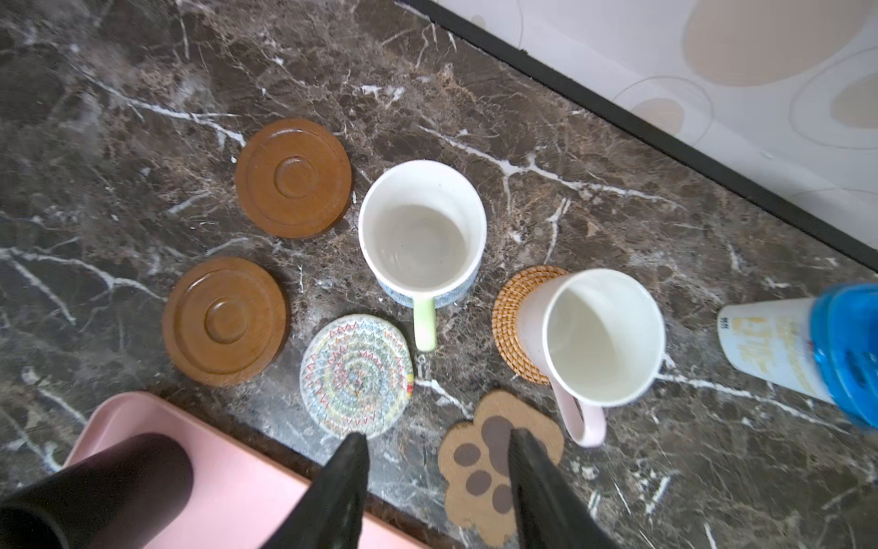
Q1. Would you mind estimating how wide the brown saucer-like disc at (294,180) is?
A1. Around 10.9 cm across.

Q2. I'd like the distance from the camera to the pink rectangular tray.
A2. Around 27.7 cm.

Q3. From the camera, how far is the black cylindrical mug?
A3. About 20.7 cm from the camera.

